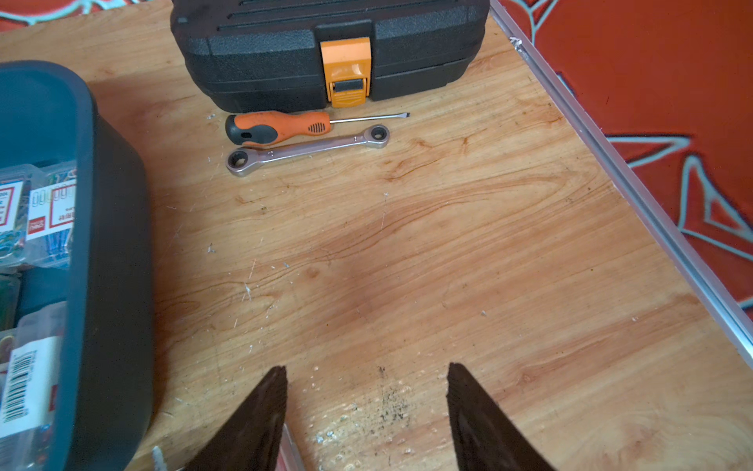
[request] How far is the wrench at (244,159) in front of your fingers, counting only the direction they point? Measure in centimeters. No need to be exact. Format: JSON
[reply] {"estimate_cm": 16}
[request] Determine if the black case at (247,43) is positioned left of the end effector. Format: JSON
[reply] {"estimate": true}
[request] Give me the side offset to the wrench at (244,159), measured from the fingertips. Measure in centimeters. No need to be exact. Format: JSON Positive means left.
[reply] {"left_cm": 11}
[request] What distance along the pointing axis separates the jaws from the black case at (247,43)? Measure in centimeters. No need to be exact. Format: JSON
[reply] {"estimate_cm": 16}
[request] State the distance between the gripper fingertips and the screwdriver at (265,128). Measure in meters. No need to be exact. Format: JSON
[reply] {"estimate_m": 0.19}
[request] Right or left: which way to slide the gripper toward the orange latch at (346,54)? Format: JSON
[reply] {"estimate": "left"}
